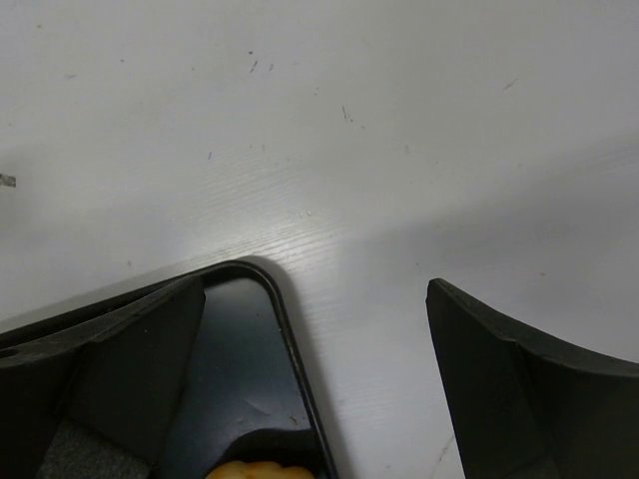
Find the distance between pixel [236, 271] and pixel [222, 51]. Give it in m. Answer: 0.180
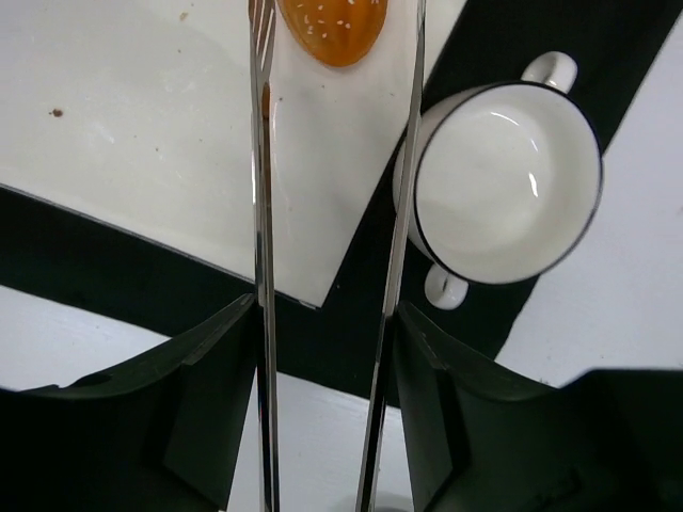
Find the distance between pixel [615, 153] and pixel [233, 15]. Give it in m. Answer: 0.253
